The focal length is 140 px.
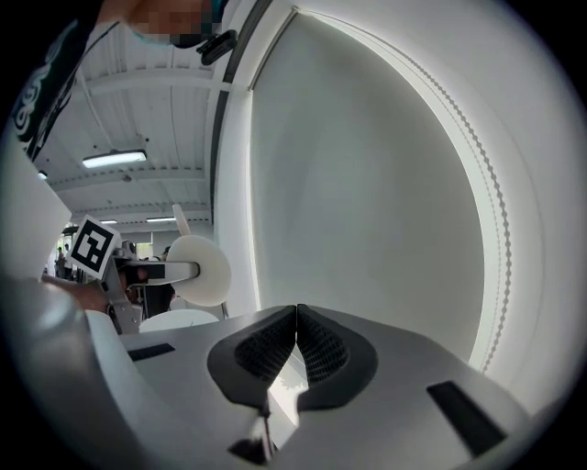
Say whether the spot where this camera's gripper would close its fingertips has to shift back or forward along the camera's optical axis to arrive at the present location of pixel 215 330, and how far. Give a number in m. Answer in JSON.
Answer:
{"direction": "back", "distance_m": 0.044}

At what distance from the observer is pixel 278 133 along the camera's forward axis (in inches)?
17.07

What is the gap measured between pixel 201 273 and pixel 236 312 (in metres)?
0.621

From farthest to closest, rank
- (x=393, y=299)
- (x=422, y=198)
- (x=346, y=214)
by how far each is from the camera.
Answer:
(x=346, y=214), (x=393, y=299), (x=422, y=198)

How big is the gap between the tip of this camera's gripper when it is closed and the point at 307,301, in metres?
0.280

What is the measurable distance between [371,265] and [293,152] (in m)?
0.344

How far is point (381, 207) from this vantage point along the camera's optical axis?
0.586 feet

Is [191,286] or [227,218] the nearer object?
[191,286]

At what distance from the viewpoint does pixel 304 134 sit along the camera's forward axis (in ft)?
1.008

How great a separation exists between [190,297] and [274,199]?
1.270 ft

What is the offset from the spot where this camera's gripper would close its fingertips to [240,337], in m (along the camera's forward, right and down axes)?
(-0.047, -0.022, -0.001)

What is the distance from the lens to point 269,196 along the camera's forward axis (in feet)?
1.719

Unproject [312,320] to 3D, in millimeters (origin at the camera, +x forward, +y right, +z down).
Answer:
(83, 10, 55)

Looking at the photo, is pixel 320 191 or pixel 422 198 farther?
pixel 320 191

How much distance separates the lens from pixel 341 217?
0.242 metres

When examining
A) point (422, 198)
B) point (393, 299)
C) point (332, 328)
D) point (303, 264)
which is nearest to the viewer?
point (332, 328)

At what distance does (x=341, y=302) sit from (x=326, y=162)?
283 millimetres

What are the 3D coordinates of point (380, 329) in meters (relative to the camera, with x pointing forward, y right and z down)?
(0.063, 0.048, 0.053)

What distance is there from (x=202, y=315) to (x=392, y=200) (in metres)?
1.383

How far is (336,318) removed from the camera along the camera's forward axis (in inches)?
3.15

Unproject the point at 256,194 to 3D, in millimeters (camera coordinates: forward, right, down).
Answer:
(674, -203, -215)

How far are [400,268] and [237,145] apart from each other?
1.117 metres

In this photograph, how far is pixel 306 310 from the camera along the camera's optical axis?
93mm

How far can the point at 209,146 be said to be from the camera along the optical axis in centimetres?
168.1

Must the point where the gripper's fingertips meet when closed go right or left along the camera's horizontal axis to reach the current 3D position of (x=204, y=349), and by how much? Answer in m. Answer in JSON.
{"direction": "left", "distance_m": 0.035}

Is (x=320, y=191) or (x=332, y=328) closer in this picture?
(x=332, y=328)

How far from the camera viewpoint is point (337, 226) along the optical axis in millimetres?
254
